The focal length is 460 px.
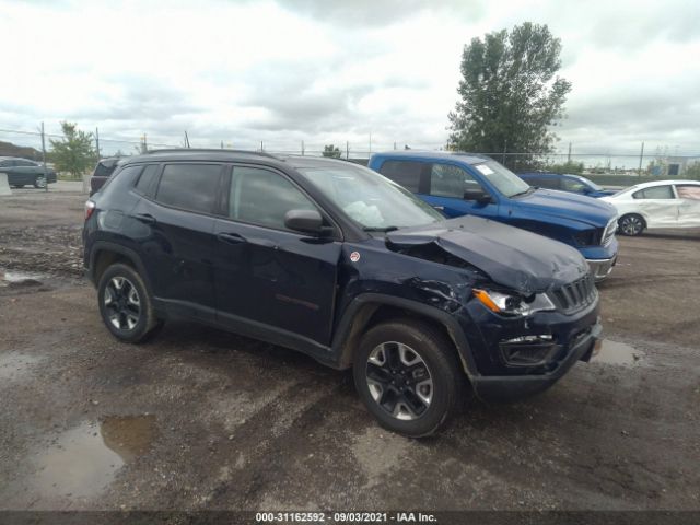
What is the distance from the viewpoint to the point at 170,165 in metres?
4.20

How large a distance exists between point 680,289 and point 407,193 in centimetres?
498

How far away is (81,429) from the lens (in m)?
3.08

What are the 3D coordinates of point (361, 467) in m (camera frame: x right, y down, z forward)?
(0.07, 1.22, 2.74)

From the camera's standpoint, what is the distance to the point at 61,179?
33.8 m

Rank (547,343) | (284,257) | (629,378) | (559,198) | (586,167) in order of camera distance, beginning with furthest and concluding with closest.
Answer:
(586,167) → (559,198) → (629,378) → (284,257) → (547,343)

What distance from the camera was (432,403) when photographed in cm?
284

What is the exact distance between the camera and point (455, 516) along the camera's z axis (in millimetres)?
2359

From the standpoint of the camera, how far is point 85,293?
19.7ft

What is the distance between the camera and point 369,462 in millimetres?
2785

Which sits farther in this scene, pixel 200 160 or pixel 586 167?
pixel 586 167

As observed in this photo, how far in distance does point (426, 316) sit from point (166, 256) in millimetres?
2345

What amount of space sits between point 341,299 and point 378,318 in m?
0.30

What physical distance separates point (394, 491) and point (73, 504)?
5.55ft

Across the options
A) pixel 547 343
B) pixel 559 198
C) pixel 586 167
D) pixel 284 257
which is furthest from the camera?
pixel 586 167

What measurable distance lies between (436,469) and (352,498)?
1.81ft

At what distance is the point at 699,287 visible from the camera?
684cm

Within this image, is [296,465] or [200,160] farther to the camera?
[200,160]

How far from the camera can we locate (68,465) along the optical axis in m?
2.71

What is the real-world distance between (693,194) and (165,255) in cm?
1286

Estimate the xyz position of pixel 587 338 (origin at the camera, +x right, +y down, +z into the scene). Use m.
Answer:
(1.55, 0.50, 3.00)

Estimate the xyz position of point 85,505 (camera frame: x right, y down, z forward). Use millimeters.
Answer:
(-1372, 1264, 2395)
